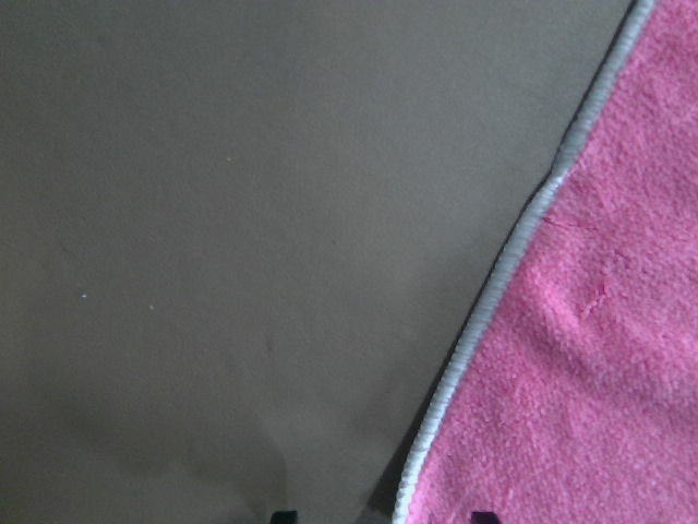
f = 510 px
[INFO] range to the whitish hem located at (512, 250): 168 millimeters
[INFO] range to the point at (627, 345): 168 millimeters
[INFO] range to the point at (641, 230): 169 millimeters
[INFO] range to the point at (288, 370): 164 millimeters
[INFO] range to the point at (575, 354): 167 millimeters
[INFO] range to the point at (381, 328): 166 millimeters
